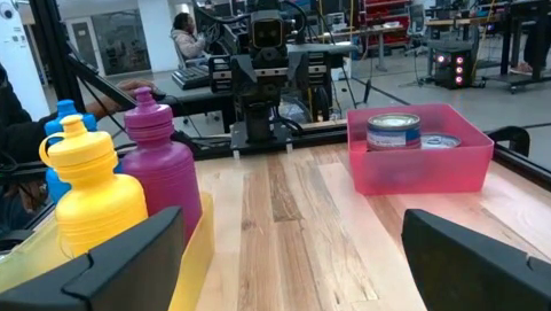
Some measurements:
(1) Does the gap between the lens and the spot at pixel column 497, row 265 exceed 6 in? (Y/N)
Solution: N
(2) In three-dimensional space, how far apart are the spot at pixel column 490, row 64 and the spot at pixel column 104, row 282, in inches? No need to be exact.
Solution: 219 in
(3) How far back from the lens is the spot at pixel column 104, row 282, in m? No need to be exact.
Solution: 0.06 m
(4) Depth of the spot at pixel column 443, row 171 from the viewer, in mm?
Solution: 516 mm
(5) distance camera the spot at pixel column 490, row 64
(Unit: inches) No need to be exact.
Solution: 188 in
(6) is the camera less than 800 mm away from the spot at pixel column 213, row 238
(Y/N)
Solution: Y
